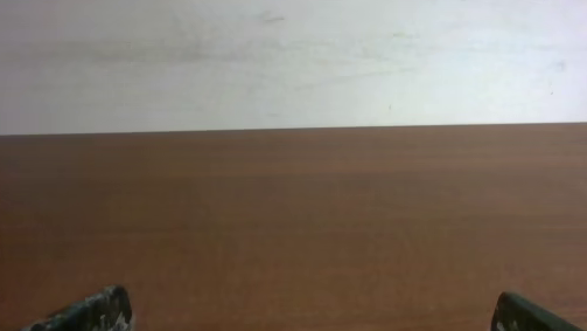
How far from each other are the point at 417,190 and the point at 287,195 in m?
0.16

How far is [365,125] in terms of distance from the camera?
0.63m

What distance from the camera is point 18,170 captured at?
54.6cm

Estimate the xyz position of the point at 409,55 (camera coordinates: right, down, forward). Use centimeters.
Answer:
(17.7, -16.7, 57.1)

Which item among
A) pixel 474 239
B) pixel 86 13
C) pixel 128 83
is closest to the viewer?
pixel 474 239

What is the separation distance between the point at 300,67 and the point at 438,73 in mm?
215

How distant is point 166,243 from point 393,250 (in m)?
0.23

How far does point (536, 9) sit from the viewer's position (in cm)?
53.3

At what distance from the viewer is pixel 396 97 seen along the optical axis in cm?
60.4

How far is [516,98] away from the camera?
1.957ft

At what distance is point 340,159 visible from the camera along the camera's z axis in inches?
20.97

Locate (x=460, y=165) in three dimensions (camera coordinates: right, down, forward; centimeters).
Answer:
(22.7, 0.0, 50.1)

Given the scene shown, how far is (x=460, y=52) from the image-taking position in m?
0.56

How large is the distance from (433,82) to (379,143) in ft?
0.44

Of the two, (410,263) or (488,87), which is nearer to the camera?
(410,263)

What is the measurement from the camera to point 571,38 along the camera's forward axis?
0.55 m

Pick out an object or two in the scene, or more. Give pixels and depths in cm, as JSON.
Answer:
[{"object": "white wall", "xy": [319, 34], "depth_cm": 56.3}]
